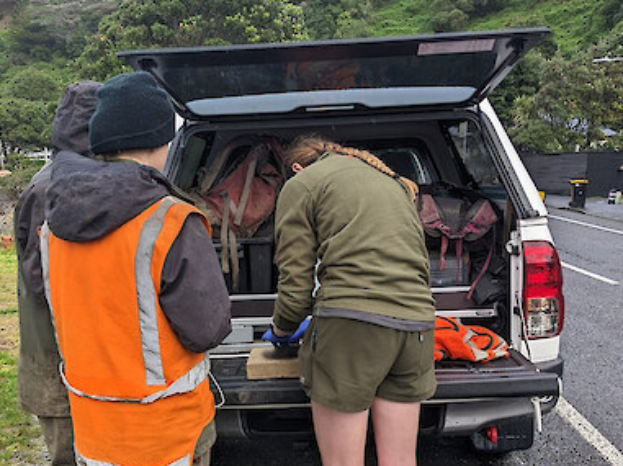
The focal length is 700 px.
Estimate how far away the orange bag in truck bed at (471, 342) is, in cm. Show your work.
Opposite edges: (434, 345), (508, 346)
True size ≈ 32.9 cm
Size in pixels = √((508 − 434)² + (346 − 345)²) = 74 px
Depth = focal length × true size / size in pixels = 700 × 32.9 / 74 = 311.2 cm
